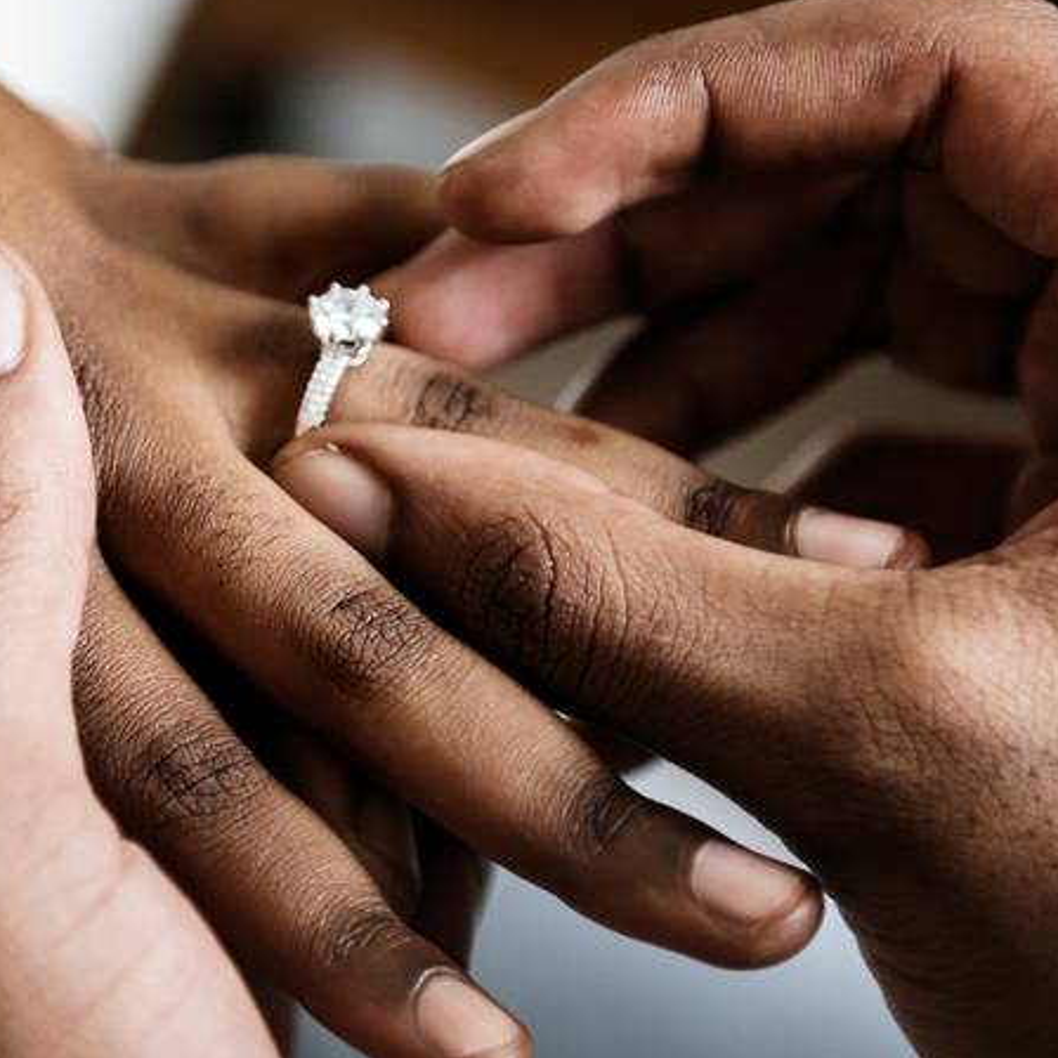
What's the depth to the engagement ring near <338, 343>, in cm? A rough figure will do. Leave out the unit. 30
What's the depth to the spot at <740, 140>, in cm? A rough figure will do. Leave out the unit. 31
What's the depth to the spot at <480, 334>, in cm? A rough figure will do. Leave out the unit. 33
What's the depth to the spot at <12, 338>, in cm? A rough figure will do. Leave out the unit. 27
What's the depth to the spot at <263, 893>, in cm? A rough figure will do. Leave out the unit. 27
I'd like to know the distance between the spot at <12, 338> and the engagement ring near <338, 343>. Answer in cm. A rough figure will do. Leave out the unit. 5
